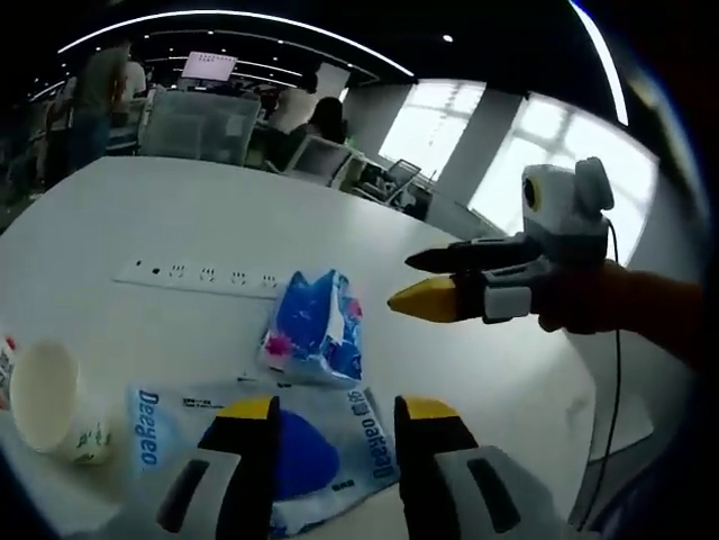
What depth does the camera see point (261, 326) at? I need it in inches. Return JSON.
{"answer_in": 9.9}
What's the range from the camera to the long white power strip @ (208, 275)? I need it in inches. Return JSON.
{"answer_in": 10.8}
Please compute the straight-line distance between the long white power strip @ (208, 275) and the crinkly blue soft-plastic tissue pack @ (315, 330). I need it in inches. Return JSON.
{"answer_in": 6.6}
So how far is point (279, 288) from the flat glossy wipes pouch @ (308, 457)? I need it in inches. Return JSON.
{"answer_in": 8.5}
The crinkly blue soft-plastic tissue pack @ (315, 330) is less than 7 inches from camera, true? Return JSON.
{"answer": false}
Is point (476, 371) at a shallower depth than the flat glossy wipes pouch @ (308, 457)? Return JSON.
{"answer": false}
Could you tell me how far apart point (261, 326) and point (301, 288) really are? I need it in inches. Return JSON.
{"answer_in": 2.7}
What is the direct line distance between point (435, 127) and point (476, 371)? I need it in inches. Return JSON.
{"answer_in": 154.9}
